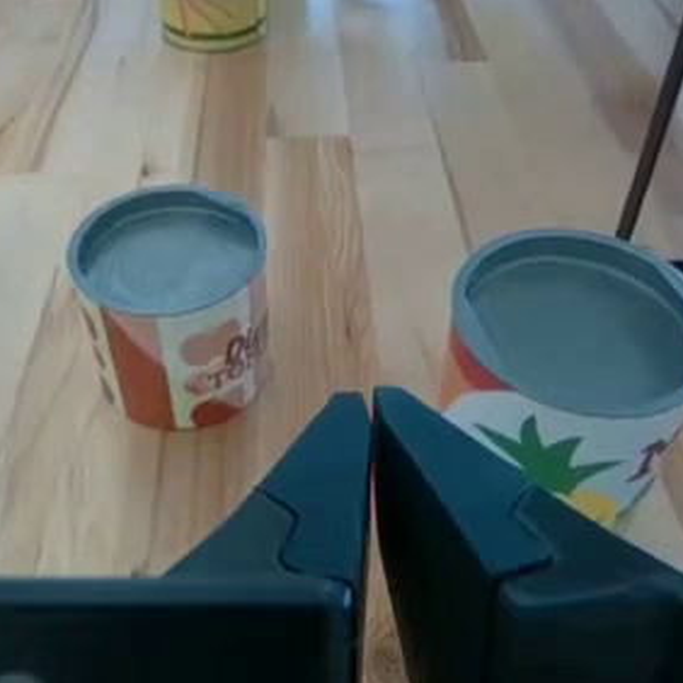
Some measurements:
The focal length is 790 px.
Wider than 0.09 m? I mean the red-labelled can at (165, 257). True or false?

false

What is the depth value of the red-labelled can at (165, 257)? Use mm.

Along the camera's viewing axis, the red-labelled can at (165, 257) is 258 mm out.

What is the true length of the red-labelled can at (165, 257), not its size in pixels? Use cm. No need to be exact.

Along its longest axis, the red-labelled can at (165, 257) measures 8 cm.

